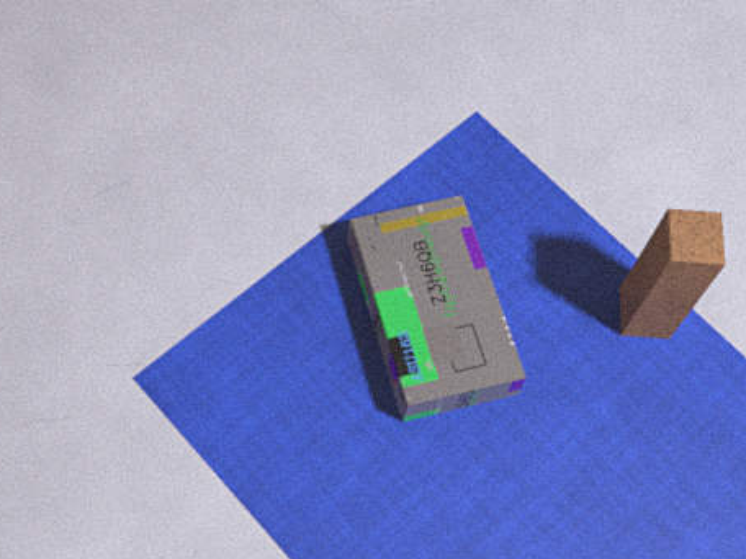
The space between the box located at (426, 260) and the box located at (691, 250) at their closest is 0.065 m.
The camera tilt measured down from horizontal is 64°.
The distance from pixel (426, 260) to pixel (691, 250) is 0.137 m.
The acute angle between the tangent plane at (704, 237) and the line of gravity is 90°.
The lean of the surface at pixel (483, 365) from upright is 90°.
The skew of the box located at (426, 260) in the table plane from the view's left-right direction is 74°.
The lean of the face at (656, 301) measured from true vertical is 0°.
